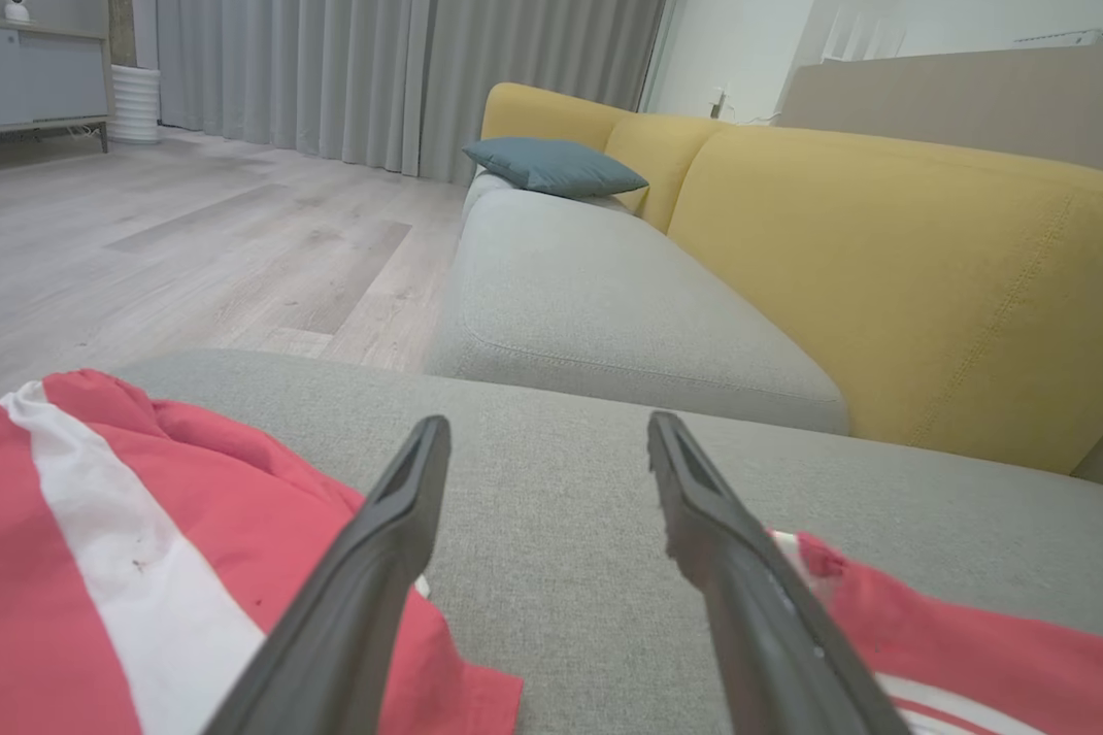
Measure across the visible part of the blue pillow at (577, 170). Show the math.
Actual size ≈ 65.6 cm
Endpoints: (463, 148), (648, 185)
Size in pixels = √((648 - 463)² + (185 - 148)²) = 189 px
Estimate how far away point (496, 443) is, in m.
0.336
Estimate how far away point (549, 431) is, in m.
0.363
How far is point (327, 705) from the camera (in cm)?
5.3
